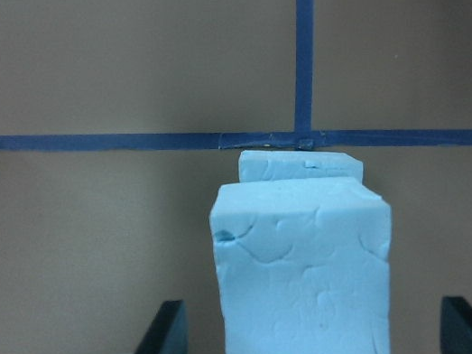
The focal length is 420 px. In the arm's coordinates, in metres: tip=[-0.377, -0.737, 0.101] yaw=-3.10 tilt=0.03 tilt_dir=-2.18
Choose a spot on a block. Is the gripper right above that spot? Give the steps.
Block: pixel (302, 244)
Going straight down, the gripper lands at: (308, 299)
Error right in the image ~ -0.002 m
Error up in the image ~ 0.023 m
Image right, in the arm's axes = (cos(yaw), sin(yaw)) = (cos(-3.10), sin(-3.10)) = (-0.999, -0.042)
Image up, in the arm's axes = (-sin(yaw), cos(yaw)) = (0.042, -0.999)
Move = error right * image right + error up * image up = -0.002 * (-0.999, -0.042) + 0.023 * (0.042, -0.999) = (0.003, -0.023) m
Target = tip + move = (-0.377, -0.737) + (0.003, -0.023) = (-0.374, -0.760) m
Distance to move = sqrt(0.003**2 + (-0.023)**2) = 0.023 m
Lined up (within 0.02 m)? 0.023 >= 0.02, so no
